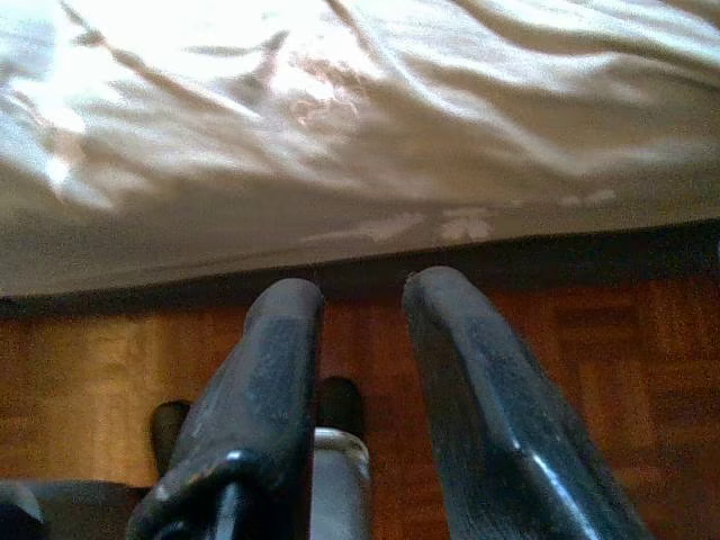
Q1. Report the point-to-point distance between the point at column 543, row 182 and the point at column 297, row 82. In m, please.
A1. 0.17

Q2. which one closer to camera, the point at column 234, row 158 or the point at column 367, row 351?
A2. point at column 234, row 158

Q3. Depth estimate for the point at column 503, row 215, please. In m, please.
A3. 0.36

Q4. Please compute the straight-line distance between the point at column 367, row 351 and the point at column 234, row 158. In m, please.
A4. 0.46

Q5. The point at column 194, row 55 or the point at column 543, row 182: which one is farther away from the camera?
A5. point at column 543, row 182

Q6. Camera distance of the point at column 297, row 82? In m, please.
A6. 0.26

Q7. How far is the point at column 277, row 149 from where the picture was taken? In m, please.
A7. 0.26

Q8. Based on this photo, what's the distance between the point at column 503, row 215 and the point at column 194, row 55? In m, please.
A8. 0.24

